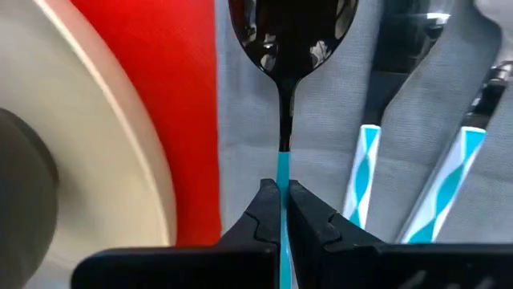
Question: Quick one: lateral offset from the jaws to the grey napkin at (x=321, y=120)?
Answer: Estimate: 13 millimeters right.

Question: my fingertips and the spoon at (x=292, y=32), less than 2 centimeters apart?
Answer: Nope.

